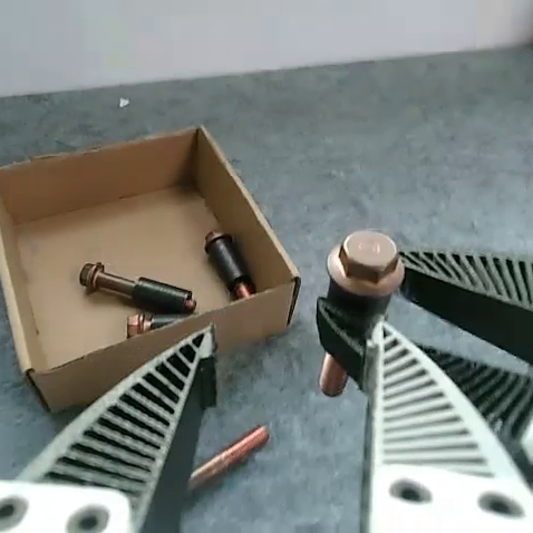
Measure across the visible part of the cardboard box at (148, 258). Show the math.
True size ≈ 15.1 cm
Endpoints: (4, 295), (270, 228)
Size in the image = √((270 - 4)² + (295 - 228)²) = 274 px
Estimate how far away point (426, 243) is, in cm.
37.8
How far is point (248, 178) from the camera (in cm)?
41.1
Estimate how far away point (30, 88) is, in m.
0.460
